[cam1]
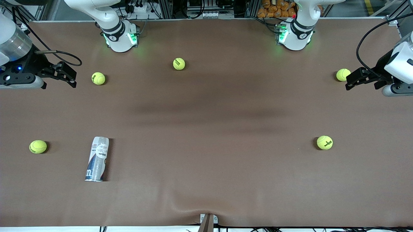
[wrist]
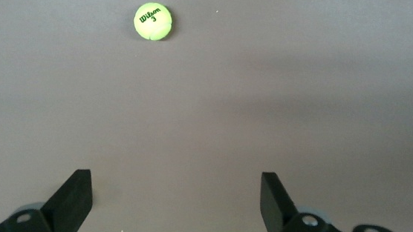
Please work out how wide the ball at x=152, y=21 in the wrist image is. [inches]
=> Something like 2.8 in.
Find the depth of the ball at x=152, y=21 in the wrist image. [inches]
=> It's 20.0 in away.
